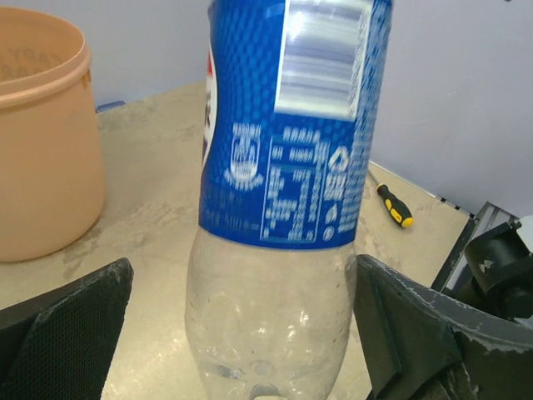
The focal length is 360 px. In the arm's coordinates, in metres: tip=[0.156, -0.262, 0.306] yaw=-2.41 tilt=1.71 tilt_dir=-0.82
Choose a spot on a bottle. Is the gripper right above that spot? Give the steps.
Bottle: pixel (299, 49)
Going straight down, the gripper lands at: (245, 261)
Gap right in the picture: about 0.005 m
Gap up in the picture: about 0.001 m
Picture right, in the arm's axes = (cos(yaw), sin(yaw)) = (cos(-2.41), sin(-2.41)) = (-0.744, -0.668)
Picture up, in the arm's axes = (-sin(yaw), cos(yaw)) = (0.668, -0.744)
Move = gap right * picture right + gap up * picture up = 0.005 * (-0.744, -0.668) + 0.001 * (0.668, -0.744) = (-0.003, -0.004) m
Goal = tip + move = (0.156, -0.262) + (-0.003, -0.004) = (0.153, -0.266) m
Length of the move = sqrt((-0.003)^2 + (-0.004)^2) = 0.005 m
Lined up (within 0.02 m)? 0.005 < 0.02, so yes
